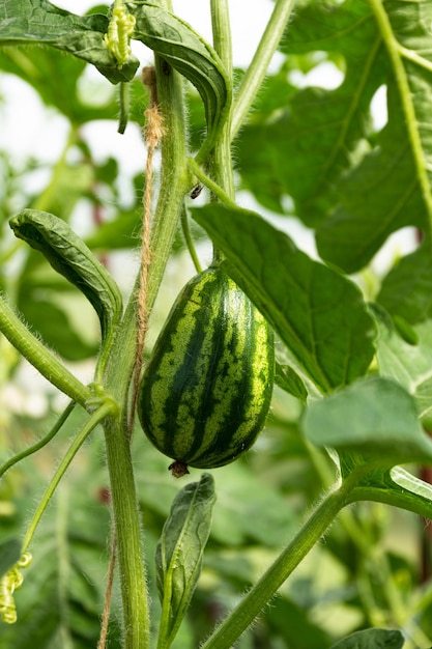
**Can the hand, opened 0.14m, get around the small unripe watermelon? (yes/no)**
Yes

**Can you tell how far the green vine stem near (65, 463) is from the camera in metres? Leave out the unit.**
0.571

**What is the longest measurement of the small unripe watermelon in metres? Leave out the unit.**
0.095

